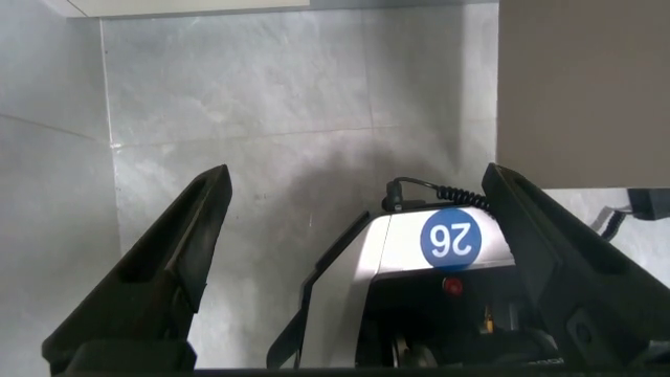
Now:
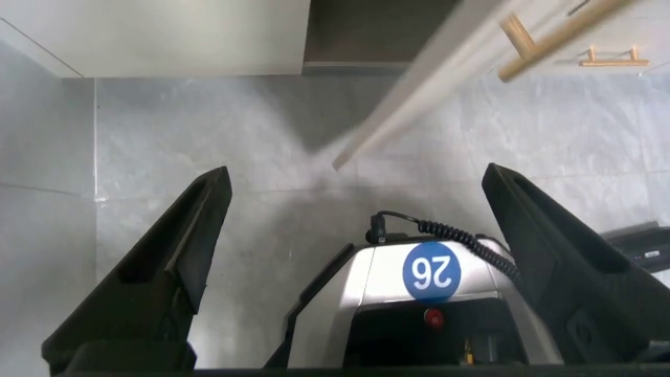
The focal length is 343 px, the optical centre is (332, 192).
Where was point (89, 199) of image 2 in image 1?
[105, 145]
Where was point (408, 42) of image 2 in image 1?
out of view
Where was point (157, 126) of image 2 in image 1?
[166, 69]
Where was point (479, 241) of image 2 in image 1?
hidden
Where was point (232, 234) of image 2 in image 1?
[247, 177]
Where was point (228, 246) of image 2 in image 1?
[243, 189]
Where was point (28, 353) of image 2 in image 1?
[59, 284]
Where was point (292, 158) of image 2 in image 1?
[304, 99]
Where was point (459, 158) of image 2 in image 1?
[478, 95]
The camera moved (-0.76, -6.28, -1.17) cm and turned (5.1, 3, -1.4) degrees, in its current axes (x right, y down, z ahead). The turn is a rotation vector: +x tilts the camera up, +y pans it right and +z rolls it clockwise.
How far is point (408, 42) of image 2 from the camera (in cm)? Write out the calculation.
In image 1: out of view, so can't triangulate
Estimated depth ≈ 71.0 cm
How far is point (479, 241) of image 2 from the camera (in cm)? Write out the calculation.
In image 1: hidden, so can't triangulate
Estimated depth ≈ 56.9 cm
